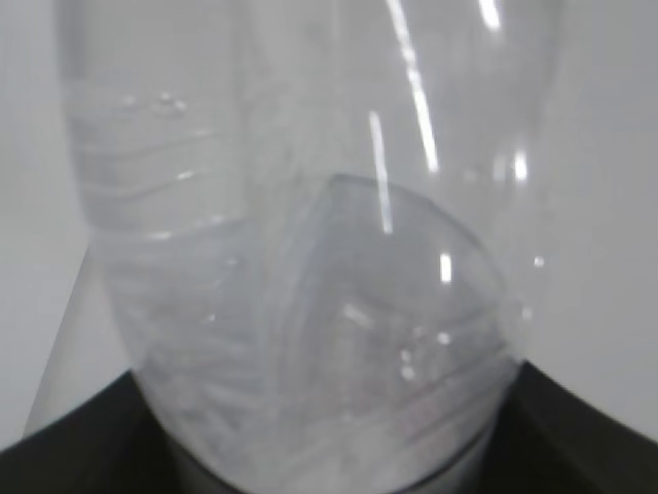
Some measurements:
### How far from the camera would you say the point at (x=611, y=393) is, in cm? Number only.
32

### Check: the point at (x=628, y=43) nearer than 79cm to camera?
Yes.

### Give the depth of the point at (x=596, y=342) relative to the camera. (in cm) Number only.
33

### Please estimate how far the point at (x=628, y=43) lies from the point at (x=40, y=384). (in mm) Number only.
540

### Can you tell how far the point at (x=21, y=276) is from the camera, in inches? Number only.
16

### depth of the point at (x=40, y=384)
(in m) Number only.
0.45

